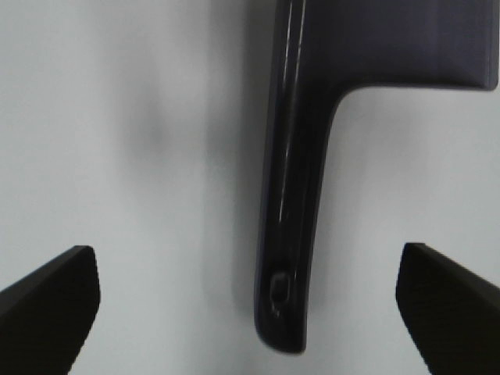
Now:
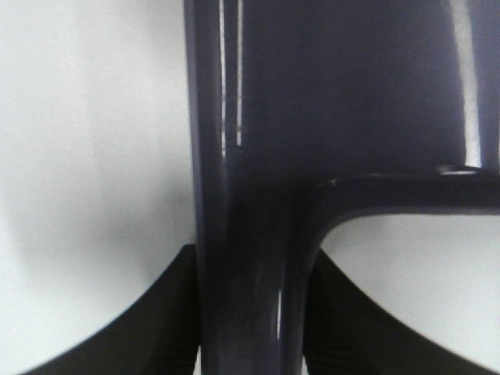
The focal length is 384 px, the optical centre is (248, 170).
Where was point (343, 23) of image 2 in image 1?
out of view
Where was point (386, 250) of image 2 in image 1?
[372, 145]
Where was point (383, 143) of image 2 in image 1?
[375, 68]
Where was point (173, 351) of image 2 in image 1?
on the gripper
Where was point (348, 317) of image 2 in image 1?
on the gripper
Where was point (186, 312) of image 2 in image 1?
on the gripper
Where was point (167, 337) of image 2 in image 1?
on the gripper
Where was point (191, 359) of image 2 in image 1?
on the gripper
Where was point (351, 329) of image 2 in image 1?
on the gripper
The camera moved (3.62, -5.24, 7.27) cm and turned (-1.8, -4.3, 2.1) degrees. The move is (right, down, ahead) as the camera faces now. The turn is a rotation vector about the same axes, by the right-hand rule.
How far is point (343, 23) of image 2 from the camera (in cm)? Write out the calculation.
Match in image 1: out of view, so can't triangulate
Depth ≈ 10.8 cm
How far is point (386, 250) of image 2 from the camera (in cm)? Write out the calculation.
Match in image 1: (372, 145)
Lens distortion: small
With the camera's turn undone = (372, 145) rotated by (1.8, 4.3, -2.1) degrees = (404, 127)
Disparity in y = 127 - 250 = -123 px
Pixels from centre = 127 - 170 = -43 px
Depth = (focal length × move down - pixels from centre × move ahead) / disparity = (384 × (-5.24) - (-43) × 7.27) / (-123) = (-2012.16 - (-312.61)) / (-123) = -1699.55 / (-123) = 13.8 cm
